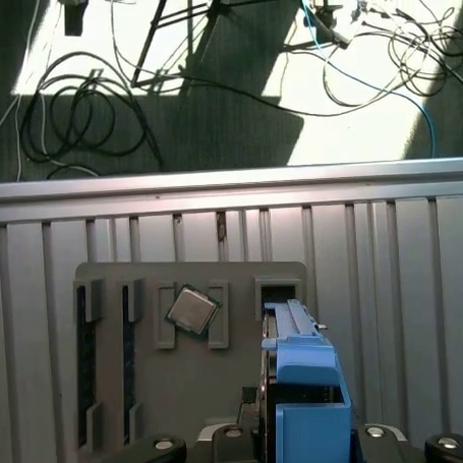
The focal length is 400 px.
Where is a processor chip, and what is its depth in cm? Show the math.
Position in the image: (192, 310)
Endpoints: (183, 329), (203, 293)
Apparent size = sqrt((203 - 183)**2 + (329 - 293)**2) = 41 px
True size ~ 3.6 cm
Depth = focal length * true size / apparent size = 400 * 3.6 / 41 = 35.1 cm
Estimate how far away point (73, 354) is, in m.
0.368
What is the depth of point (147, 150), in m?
1.207
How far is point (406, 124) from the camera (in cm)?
125.8
